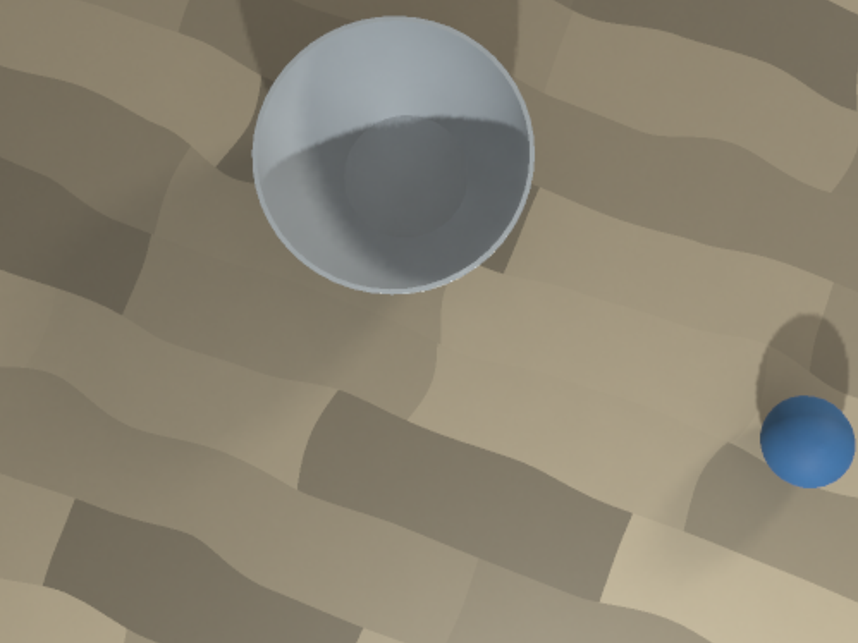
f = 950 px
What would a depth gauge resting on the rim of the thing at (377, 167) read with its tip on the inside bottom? 5.7 cm
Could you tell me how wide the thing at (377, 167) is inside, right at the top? 11.8 cm
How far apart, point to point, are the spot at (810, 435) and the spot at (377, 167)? 23.7 cm
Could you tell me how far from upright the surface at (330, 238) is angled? 36 deg
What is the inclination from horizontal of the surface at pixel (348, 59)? 70 deg
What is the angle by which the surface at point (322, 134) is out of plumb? 40 deg
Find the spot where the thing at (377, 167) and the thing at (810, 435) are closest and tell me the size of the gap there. 14.8 cm
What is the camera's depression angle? 86 deg
